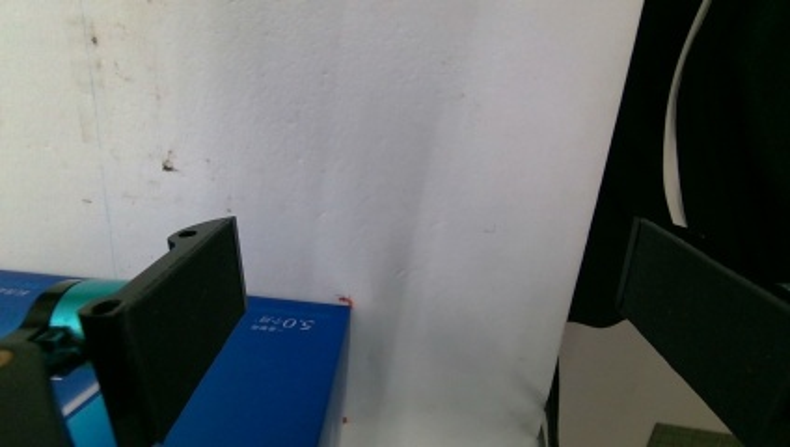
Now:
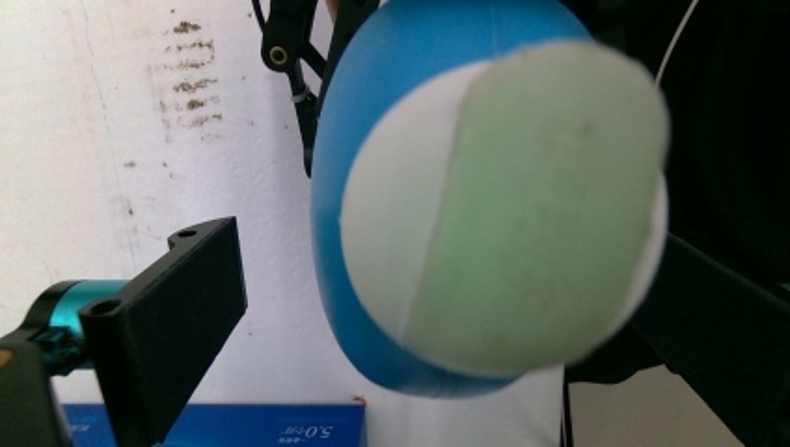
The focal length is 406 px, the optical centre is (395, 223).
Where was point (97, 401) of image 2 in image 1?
[41, 271]
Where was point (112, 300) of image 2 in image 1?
on the gripper
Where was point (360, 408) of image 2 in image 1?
[345, 309]
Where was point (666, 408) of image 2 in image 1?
[621, 377]
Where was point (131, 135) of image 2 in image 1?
out of view
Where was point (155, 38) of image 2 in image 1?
out of view
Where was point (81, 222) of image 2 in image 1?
[28, 45]
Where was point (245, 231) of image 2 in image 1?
[234, 84]
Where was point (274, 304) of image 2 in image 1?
[261, 178]
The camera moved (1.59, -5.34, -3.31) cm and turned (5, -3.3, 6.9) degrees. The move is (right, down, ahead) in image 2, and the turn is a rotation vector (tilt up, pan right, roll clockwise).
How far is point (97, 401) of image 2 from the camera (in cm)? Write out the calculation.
Match in image 1: (41, 271)
Lens distortion: small
Without the rotation = (41, 271) rotated by (-5, 3.3, -6.9) degrees = (84, 344)
Parallax in y = 344 - 401 = -57 px
Pixels from centre = 344 - 223 = 121 px
Depth = (focal length × move down - pixels from centre × move ahead) / parallax = (406 × (-5.34) - 121 × (-3.31)) / (-57) = (-2168.04 - (-400.51)) / (-57) = -1767.53 / (-57) = 31.0 cm
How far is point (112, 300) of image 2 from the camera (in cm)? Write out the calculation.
Match in image 1: it moves with the camera, so can't triangulate
Estimated depth ≈ 6.4 cm
